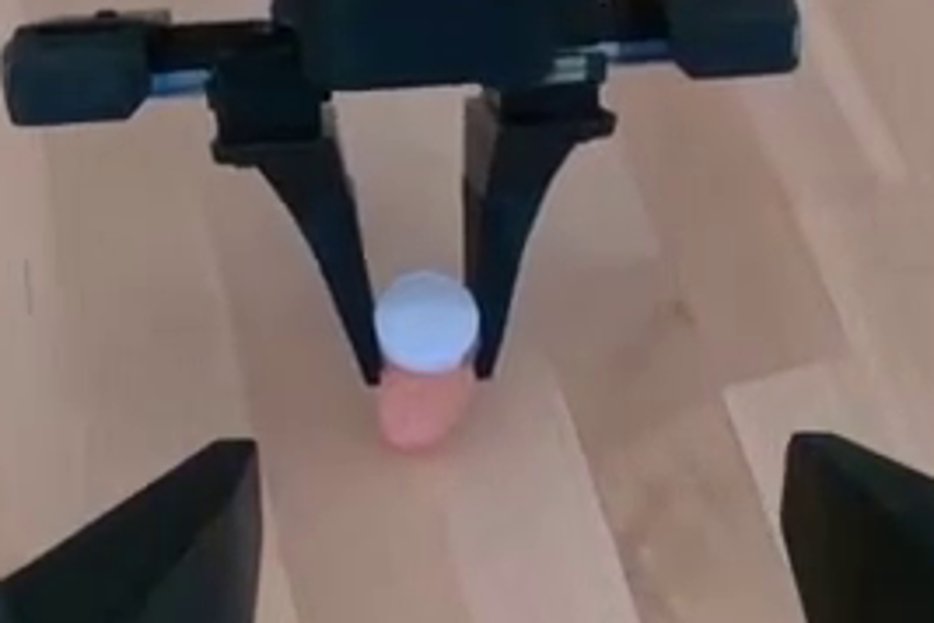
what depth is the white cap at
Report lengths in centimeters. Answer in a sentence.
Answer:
The estimated depth of the white cap from the camera is 28.7cm.
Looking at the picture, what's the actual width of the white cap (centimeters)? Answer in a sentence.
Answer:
The real width of the white cap is roughly 2.6cm.
